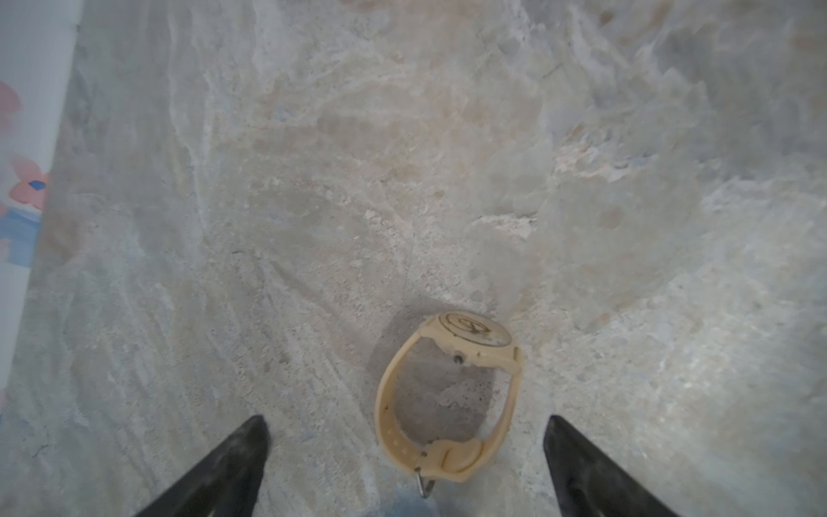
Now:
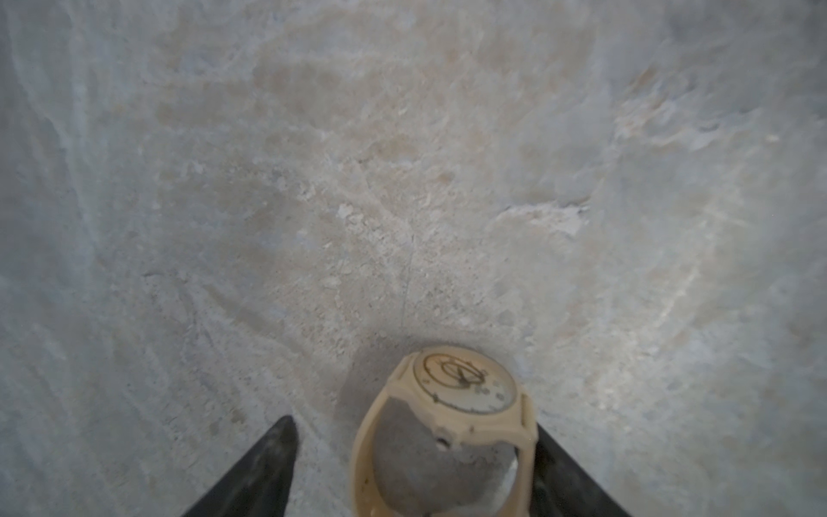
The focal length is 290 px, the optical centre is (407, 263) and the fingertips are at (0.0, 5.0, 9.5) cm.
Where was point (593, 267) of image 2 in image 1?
[540, 261]
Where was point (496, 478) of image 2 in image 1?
[467, 419]
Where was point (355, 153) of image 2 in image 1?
[379, 175]
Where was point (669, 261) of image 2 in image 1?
[594, 260]
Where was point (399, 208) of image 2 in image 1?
[405, 214]
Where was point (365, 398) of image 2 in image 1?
[374, 350]
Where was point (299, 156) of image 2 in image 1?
[342, 176]
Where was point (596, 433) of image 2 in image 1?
[541, 388]
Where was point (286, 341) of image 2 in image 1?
[322, 304]
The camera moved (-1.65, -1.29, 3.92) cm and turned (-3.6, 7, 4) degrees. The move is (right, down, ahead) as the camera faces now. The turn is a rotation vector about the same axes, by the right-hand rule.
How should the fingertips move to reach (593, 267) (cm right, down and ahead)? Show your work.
In image 1: (540, 261)
Lens distortion: small
Corrected for the turn = (540, 261) rotated by (3.6, -7, -4) degrees = (499, 236)
Parallax in x = 499 - 593 = -94 px
Pixels from centre = 499 - 407 = 92 px
Depth = (focal length * move right - pixels from centre * move ahead) / parallax = (290 * (-1.65) - 92 * 3.92) / (-94) = (-478.5 - 360.64) / (-94) = -839.14 / (-94) = 8.9 cm
Right of the camera = (x - centre x) * depth / focal length = (593 - 407) * 8.9 / 290 = 5.7 cm
Down from the camera = (y - centre y) * depth / focal length = (267 - 263) * 8.9 / 290 = 0.1 cm
From the fingertips = (right, down, depth) - fingertips = (5.7, 0.1, 8.9) - (0.0, 5.0, 9.5) = (5.7, -4.9, -0.6) cm
Between the fingers? no
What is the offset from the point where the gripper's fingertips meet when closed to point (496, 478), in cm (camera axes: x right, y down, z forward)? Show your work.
In image 1: (467, 419)
Lens distortion: small
Corrected for the turn = (467, 419) rotated by (3.6, -7, -4) degrees = (439, 390)
Parallax in y = 390 - 478 = -88 px
Pixels from centre = 390 - 263 = 127 px
Depth = (focal length * move down - pixels from centre * move ahead) / parallax = (290 * (-1.29) - 127 * 3.92) / (-88) = (-374.1 - 497.84) / (-88) = -871.94 / (-88) = 9.9 cm
Right of the camera ≈ 3.1 cm
Down from the camera ≈ 6.9 cm
From the fingertips = (right, down, depth) - fingertips = (3.1, 6.9, 9.9) - (0.0, 5.0, 9.5) = (3.1, 1.9, 0.4) cm
Between the fingers? no
